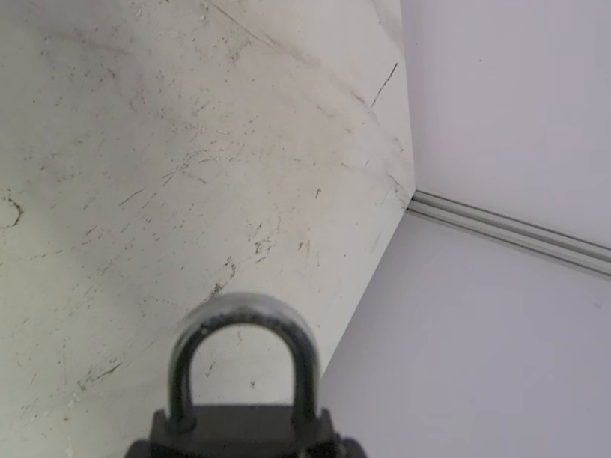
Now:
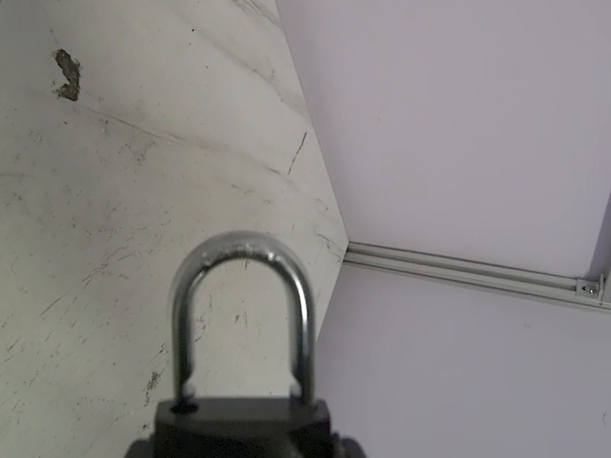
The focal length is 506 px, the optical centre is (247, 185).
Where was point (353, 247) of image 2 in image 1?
[419, 196]
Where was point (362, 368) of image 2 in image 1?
[411, 318]
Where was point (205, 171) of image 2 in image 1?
[294, 85]
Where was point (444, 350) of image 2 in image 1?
[501, 316]
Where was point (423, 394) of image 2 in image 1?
[472, 355]
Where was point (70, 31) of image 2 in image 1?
out of view
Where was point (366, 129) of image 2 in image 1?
[463, 70]
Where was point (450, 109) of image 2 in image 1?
[568, 58]
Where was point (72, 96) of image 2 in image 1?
out of view
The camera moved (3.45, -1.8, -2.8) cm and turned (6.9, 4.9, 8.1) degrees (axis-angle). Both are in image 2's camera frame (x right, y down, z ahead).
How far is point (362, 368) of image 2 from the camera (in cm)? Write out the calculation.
In image 1: (411, 318)
Lens distortion: small, but non-square pixels can throw off triangulation
Depth by eye ~ 79.4 cm
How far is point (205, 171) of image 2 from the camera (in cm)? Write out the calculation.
In image 1: (294, 85)
Lens distortion: small, but non-square pixels can throw off triangulation
Depth by eye ~ 47.8 cm
